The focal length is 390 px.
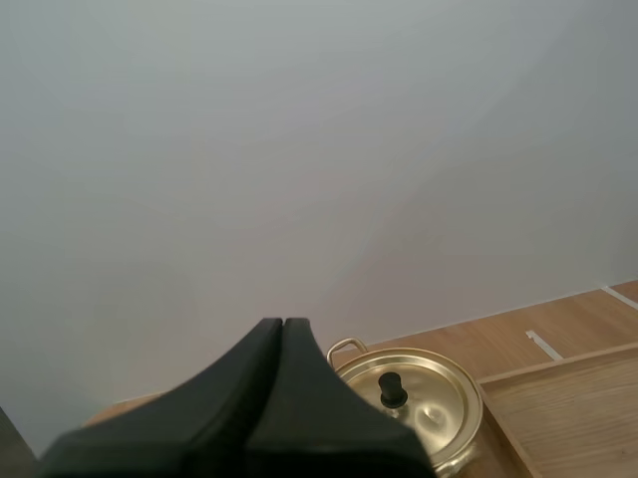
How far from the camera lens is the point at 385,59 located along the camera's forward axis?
0.50 m

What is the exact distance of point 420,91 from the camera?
1.688ft

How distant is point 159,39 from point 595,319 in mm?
764

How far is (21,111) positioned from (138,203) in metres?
0.17

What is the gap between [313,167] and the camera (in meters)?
0.53

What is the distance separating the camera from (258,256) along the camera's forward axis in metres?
0.56

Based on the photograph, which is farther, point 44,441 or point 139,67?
point 44,441

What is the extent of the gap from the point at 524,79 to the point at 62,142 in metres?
0.61

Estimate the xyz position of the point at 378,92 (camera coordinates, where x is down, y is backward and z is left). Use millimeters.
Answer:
(-185, -508, -71)

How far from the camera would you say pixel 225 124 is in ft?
1.63

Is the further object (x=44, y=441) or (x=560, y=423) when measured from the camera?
(x=44, y=441)

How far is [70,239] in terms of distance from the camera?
0.52 meters

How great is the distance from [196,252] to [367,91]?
0.32 metres

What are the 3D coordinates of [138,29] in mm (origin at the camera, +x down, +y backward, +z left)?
(-240, -451, 217)

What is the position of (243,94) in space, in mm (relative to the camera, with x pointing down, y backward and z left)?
(-176, -488, 101)

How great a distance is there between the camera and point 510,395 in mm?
532

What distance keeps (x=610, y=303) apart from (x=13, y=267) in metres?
0.91

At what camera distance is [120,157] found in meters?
0.49

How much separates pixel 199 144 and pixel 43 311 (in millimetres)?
330

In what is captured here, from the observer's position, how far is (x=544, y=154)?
0.56 m
